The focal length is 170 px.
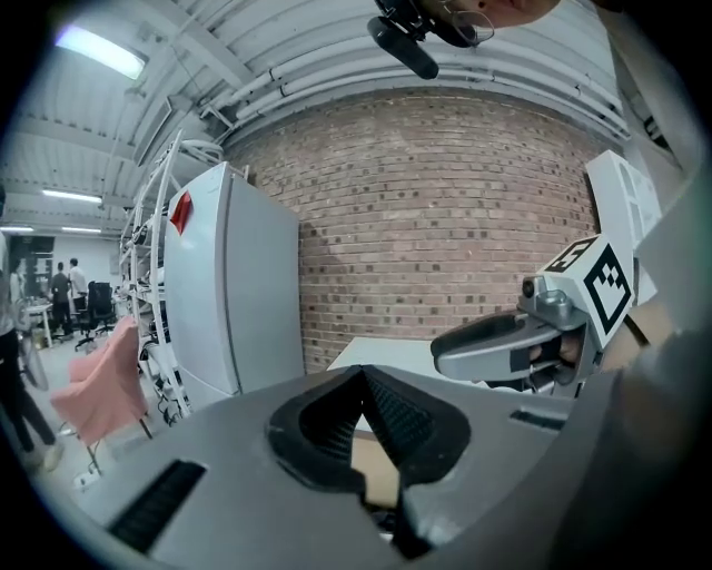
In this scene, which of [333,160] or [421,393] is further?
[333,160]

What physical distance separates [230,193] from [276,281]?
437 millimetres

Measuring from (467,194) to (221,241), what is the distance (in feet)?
3.85

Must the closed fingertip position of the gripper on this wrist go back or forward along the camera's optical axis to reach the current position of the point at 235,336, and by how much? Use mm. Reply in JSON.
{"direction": "forward", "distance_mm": 415}

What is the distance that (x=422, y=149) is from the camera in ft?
2.68

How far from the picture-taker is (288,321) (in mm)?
869

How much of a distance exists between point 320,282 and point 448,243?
765 mm

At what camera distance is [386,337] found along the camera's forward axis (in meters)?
0.93

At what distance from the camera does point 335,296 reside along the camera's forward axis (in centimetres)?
99.0

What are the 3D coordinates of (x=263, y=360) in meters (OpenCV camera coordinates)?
(-0.423, 0.354, 0.658)

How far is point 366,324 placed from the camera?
3.120 ft

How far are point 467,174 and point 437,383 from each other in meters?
1.13

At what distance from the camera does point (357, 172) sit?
0.92 metres

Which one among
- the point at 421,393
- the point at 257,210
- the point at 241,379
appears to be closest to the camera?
the point at 421,393

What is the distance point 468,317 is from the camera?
808 mm

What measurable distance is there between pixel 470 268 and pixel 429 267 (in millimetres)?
222

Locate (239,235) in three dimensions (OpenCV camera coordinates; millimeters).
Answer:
(-442, -175, 546)

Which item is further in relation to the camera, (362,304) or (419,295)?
(362,304)

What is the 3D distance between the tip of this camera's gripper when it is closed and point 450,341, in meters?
0.11

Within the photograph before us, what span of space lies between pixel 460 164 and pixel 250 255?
1194 mm

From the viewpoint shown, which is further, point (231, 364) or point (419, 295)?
point (419, 295)

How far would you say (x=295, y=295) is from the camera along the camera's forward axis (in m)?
0.94

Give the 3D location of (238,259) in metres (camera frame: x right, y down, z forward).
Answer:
(-0.443, -0.082, 0.549)

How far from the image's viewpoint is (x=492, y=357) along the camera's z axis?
103 mm

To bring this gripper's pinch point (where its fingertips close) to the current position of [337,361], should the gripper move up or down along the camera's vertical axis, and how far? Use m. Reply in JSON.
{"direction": "down", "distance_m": 0.290}

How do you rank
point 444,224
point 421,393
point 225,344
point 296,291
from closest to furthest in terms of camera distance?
point 421,393 → point 225,344 → point 444,224 → point 296,291

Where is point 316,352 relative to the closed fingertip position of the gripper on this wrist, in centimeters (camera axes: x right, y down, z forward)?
(-27.6, 41.4, 93.3)
